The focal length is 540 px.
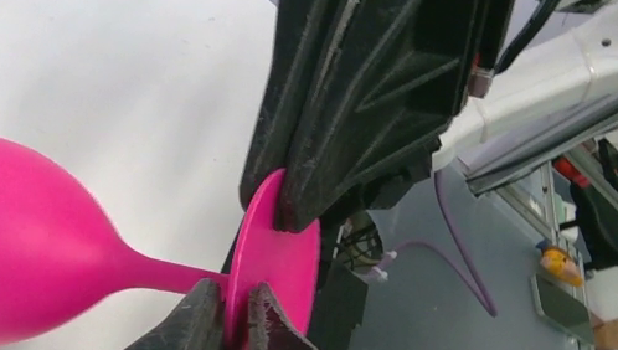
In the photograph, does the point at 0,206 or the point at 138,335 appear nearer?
the point at 0,206

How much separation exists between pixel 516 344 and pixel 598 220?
99.9cm

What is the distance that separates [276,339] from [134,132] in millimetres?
409

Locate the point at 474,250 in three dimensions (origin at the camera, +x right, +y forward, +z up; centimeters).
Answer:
(22.6, 75.9, -10.5)

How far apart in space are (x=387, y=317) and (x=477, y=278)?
207mm

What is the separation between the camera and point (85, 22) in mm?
497

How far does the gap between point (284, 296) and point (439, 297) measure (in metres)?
0.529

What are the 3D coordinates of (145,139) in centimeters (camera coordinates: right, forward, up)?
(-14.7, 47.6, 3.2)

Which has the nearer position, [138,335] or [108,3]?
[138,335]

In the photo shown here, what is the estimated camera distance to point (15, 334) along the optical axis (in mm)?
165

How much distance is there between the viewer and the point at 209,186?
19.58 inches

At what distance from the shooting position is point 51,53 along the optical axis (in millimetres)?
454

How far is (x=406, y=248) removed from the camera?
0.657m

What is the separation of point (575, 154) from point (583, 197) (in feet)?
1.076

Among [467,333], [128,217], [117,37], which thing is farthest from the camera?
[467,333]

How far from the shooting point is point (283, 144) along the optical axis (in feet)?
0.512

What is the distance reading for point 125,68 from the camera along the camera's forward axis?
19.81 inches

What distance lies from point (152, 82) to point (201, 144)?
7.6 centimetres

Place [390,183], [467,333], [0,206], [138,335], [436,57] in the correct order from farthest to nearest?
1. [467,333]
2. [390,183]
3. [138,335]
4. [436,57]
5. [0,206]

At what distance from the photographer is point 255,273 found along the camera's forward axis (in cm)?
13.9

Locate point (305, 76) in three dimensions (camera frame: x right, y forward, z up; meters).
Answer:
(-0.001, 0.157, 0.028)

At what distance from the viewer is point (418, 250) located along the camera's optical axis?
0.671 meters

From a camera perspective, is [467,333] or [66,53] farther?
[467,333]
